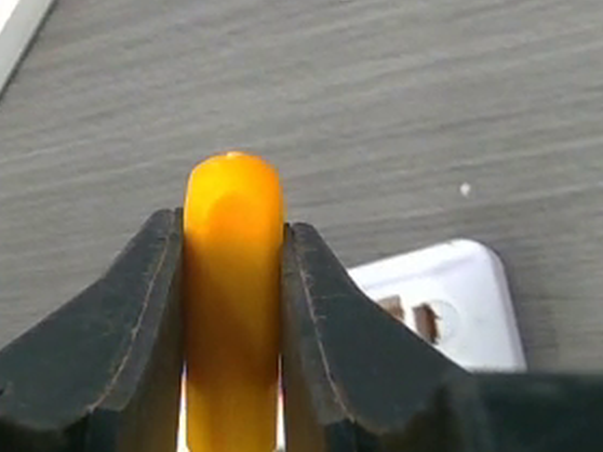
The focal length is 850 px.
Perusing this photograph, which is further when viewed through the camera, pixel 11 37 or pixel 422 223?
pixel 11 37

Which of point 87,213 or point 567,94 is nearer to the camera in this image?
point 567,94

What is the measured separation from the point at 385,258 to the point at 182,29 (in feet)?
0.453

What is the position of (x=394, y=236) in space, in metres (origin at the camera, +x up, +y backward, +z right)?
(-0.003, -0.279, 0.030)

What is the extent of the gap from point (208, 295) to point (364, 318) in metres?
0.035

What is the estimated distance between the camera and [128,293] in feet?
0.348

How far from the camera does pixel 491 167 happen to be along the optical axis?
269mm

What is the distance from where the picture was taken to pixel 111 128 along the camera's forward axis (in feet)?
1.153

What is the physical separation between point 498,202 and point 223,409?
15.2 centimetres

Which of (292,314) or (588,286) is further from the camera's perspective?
(588,286)

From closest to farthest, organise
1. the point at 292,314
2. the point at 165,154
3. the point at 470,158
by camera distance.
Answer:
the point at 292,314
the point at 470,158
the point at 165,154

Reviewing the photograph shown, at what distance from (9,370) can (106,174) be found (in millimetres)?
272

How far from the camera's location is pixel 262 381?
13.6cm

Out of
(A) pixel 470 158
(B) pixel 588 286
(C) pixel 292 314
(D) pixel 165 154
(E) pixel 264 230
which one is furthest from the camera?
(D) pixel 165 154

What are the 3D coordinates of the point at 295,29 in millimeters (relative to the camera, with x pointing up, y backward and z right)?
(75, -319, -3)

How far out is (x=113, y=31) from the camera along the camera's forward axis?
14.41 inches

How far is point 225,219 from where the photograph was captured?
12.5 centimetres

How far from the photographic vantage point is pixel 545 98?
0.266 meters

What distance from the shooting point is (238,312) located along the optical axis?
0.426 ft

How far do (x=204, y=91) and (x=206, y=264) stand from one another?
0.705 feet

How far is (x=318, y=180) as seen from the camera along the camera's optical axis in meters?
0.297

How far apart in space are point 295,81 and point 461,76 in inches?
2.52

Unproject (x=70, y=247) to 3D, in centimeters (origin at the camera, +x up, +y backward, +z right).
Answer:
(-0.9, -34.5, -9.5)
